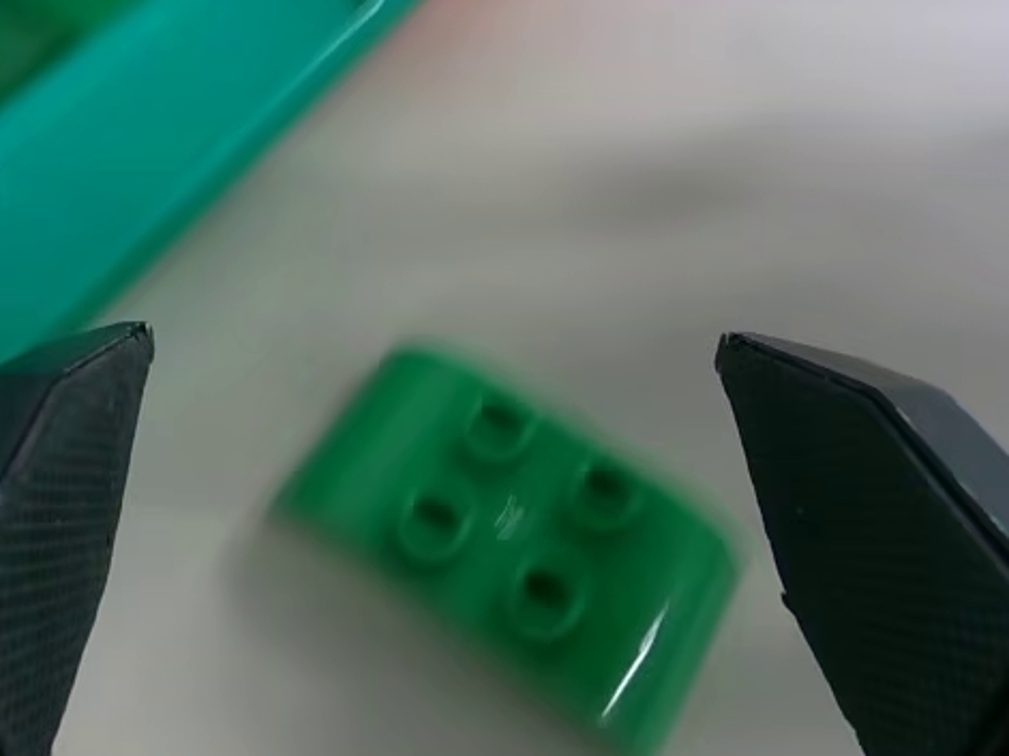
The green block appears at a camera distance of 125 mm.
The estimate for the length of the green block is 66 mm.
The green block has a width of 36 mm.
